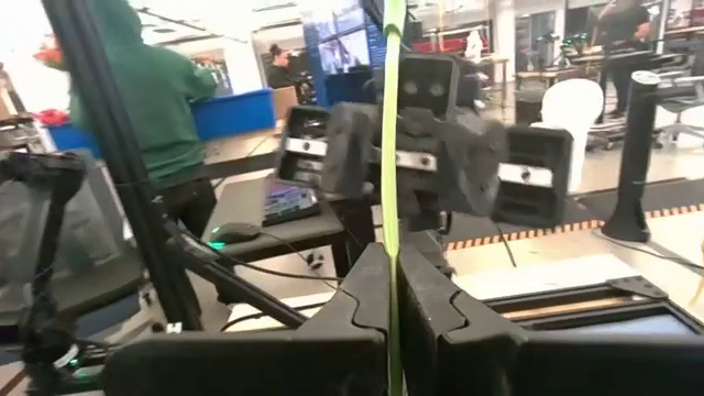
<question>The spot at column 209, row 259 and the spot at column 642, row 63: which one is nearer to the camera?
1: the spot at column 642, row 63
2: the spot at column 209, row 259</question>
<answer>2</answer>
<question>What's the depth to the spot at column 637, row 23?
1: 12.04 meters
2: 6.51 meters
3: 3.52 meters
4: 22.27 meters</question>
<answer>3</answer>
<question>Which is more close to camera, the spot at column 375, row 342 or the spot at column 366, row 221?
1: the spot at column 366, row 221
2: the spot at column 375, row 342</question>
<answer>2</answer>
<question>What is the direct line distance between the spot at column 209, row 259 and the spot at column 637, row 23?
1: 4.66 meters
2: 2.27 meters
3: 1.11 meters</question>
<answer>1</answer>
